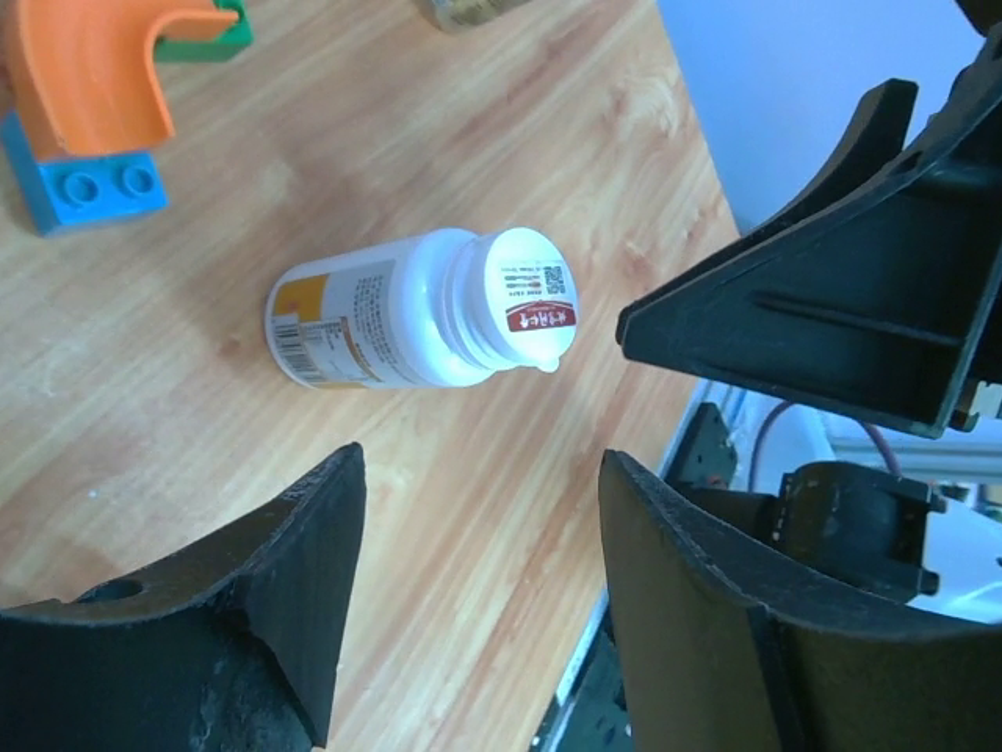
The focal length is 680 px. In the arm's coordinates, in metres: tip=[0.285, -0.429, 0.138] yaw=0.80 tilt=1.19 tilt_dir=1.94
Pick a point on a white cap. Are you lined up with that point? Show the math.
White cap: at (519, 306)
Where the gripper would land, going straight down: (220, 457)
Error right in the picture ≈ 0.031 m
Error up in the picture ≈ 0.043 m
Picture right, in the arm's axes = (cos(yaw), sin(yaw)) = (cos(0.80), sin(0.80)) = (0.697, 0.717)
Picture up, in the arm's axes = (-sin(yaw), cos(yaw)) = (-0.717, 0.697)
Move = error right × picture right + error up × picture up = 0.031 × (0.697, 0.717) + 0.043 × (-0.717, 0.697) = (-0.009, 0.052) m
New position = tip + move = (0.285, -0.429) + (-0.009, 0.052) = (0.276, -0.377) m
Length of the move = √((-0.009)² + 0.052²) = 0.053 m
Lined up (within 0.02 m)? 0.053 ≥ 0.02, so no
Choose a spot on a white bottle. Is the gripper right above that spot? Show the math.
White bottle: at (436, 309)
Where the gripper would land, going straight down: (220, 457)
Error right in the picture ≈ 0.018 m
Error up in the picture ≈ 0.043 m
Picture right, in the arm's axes = (cos(yaw), sin(yaw)) = (cos(0.80), sin(0.80)) = (0.697, 0.717)
Picture up, in the arm's axes = (-sin(yaw), cos(yaw)) = (-0.717, 0.697)
Move = error right × picture right + error up × picture up = 0.018 × (0.697, 0.717) + 0.043 × (-0.717, 0.697) = (-0.018, 0.043) m
New position = tip + move = (0.285, -0.429) + (-0.018, 0.043) = (0.267, -0.386) m
Length of the move = √((-0.018)² + 0.043²) = 0.047 m
Lined up (within 0.02 m)? 0.047 ≥ 0.02, so no
